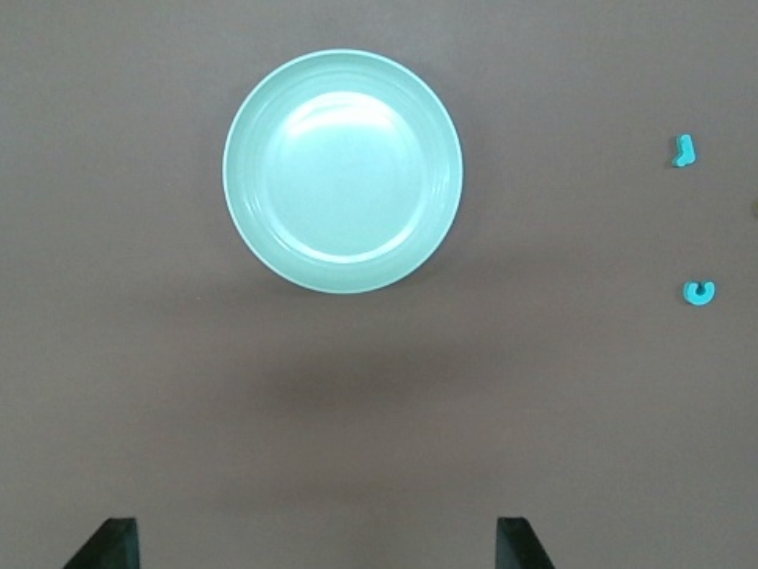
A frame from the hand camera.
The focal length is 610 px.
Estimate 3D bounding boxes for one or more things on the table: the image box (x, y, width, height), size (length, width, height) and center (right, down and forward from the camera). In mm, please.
turquoise plate: [224, 50, 238, 243]; [192, 192, 20]; [-30, -91, 514] mm

